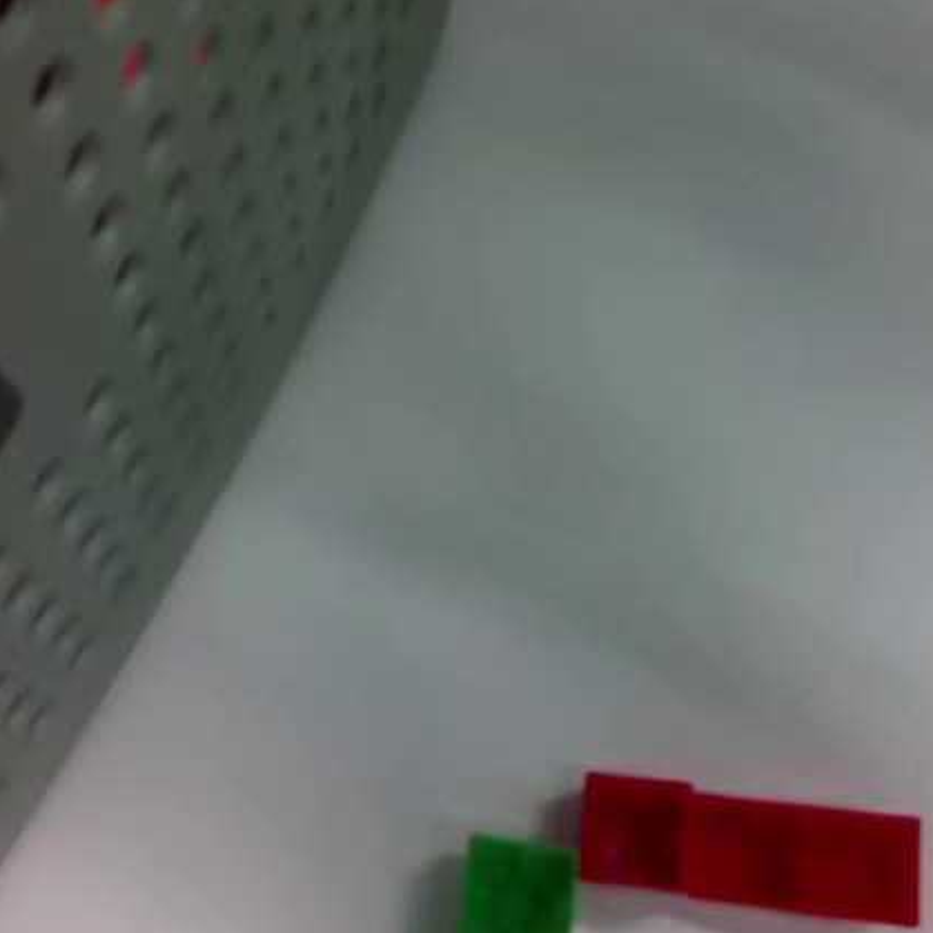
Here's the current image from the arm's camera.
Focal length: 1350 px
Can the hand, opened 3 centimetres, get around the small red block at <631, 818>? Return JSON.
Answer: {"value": true}
